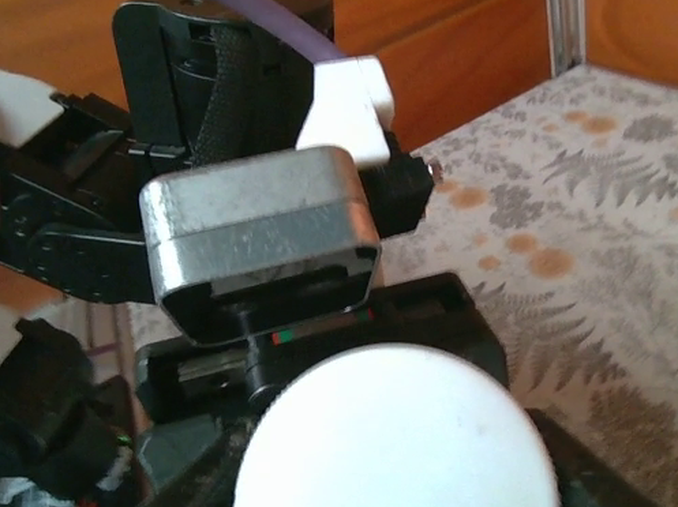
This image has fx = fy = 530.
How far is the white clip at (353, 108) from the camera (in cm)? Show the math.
True size ≈ 1.8 cm
Endpoints: (312, 99), (392, 118)
Size in the image = √((392 − 312)² + (118 − 99)²) = 82 px
Depth = focal length × true size / size in the image = 530 × 1.8 / 82 = 11.6 cm
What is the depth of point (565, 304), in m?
0.45
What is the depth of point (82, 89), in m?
0.56
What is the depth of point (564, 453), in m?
0.07
